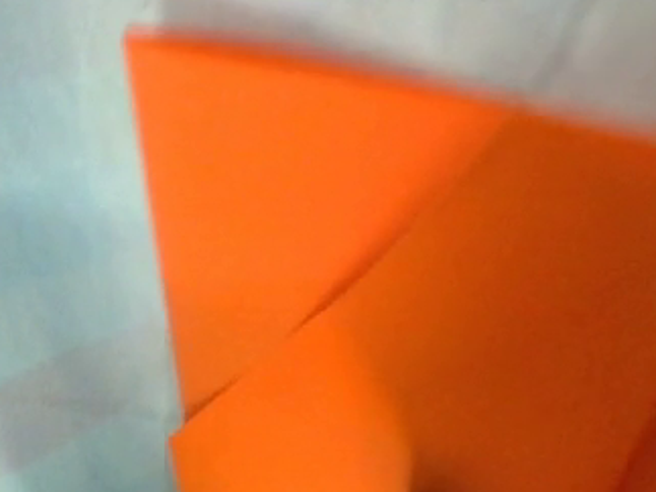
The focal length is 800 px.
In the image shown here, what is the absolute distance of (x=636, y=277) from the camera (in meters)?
0.064

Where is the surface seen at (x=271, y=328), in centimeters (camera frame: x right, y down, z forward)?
(-0.7, 1.0, 9.9)

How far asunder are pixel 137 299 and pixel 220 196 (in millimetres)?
36

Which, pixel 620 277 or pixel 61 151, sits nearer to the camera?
pixel 620 277

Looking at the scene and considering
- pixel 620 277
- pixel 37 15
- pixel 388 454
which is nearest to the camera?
pixel 620 277

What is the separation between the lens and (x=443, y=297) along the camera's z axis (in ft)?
0.255

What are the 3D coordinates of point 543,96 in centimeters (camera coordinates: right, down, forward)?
(1.8, -1.2, 6.5)

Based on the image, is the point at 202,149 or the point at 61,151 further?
the point at 61,151

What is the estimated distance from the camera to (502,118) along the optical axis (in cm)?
6.8

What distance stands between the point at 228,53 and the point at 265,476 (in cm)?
5.7

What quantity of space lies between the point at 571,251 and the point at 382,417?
1.30 inches

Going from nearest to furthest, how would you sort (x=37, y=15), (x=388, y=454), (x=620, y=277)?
(x=620, y=277) → (x=388, y=454) → (x=37, y=15)

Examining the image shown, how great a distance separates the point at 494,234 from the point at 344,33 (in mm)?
25

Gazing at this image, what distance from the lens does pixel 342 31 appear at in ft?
0.258

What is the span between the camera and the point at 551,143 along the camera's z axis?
0.214 ft

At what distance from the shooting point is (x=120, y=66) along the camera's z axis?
108 mm

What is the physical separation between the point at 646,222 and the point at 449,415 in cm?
3.1

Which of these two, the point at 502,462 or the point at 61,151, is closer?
the point at 502,462

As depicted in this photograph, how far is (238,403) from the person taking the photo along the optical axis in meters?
0.110

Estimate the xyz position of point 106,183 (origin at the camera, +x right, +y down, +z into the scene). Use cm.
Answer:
(-3.2, -0.9, 12.1)

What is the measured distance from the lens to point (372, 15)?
7.5 cm

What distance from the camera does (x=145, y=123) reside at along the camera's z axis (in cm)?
10.4

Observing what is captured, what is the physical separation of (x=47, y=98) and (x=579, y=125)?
88 mm
